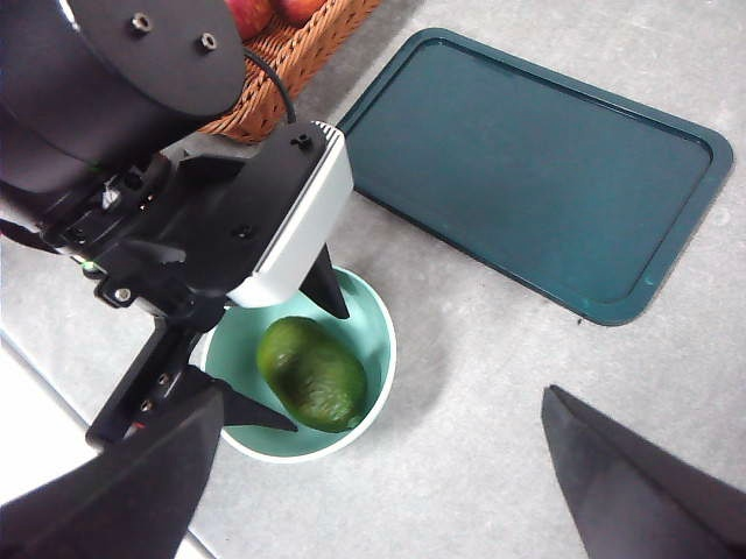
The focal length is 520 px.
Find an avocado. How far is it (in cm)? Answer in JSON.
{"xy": [314, 373], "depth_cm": 31.0}
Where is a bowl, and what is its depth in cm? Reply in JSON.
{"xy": [382, 333], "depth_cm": 33.0}
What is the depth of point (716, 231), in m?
0.346
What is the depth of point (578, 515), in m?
0.105
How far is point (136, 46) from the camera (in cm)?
13.5
